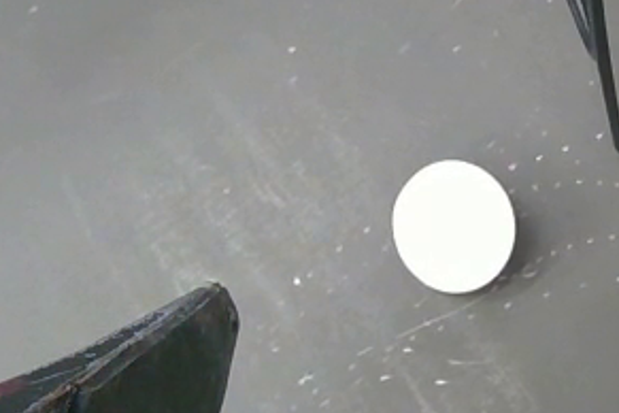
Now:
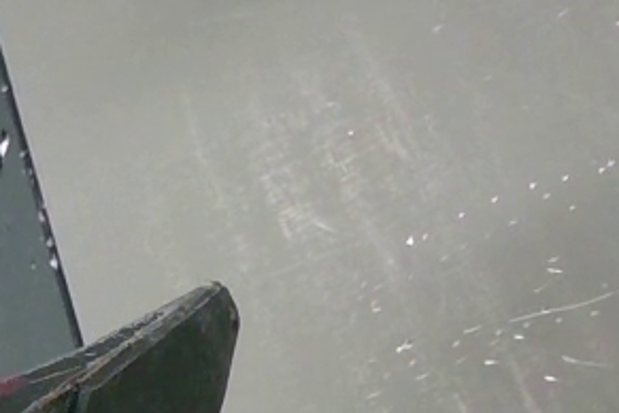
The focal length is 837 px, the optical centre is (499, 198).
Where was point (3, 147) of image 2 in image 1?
out of view
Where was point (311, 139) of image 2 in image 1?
[191, 202]
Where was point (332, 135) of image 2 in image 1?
[210, 195]
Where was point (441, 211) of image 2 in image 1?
[321, 249]
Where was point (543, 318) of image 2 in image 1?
[426, 329]
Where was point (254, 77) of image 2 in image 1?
[128, 153]
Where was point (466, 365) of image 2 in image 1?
[364, 384]
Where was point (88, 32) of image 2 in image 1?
out of view
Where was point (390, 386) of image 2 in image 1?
out of view
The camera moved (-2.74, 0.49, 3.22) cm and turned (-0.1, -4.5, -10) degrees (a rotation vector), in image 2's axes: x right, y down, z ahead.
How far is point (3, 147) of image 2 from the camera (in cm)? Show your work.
In image 1: out of view, so can't triangulate
Estimated depth ≈ 36.4 cm
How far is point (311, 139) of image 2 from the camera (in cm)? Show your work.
In image 1: (191, 202)
Lens distortion: small
Without the rotation = (191, 202) rotated by (0.1, 4.5, 10) degrees = (267, 154)
Shift in x = 267 - 311 = -44 px
Pixels from centre = 267 - 499 = -232 px
Depth = (focal length * move right - pixels from centre * move ahead) / shift = (837 * (-2.74) - (-232) * 3.22) / (-44) = (-2293.38 - (-747.04)) / (-44) = -1546.34 / (-44) = 35.1 cm
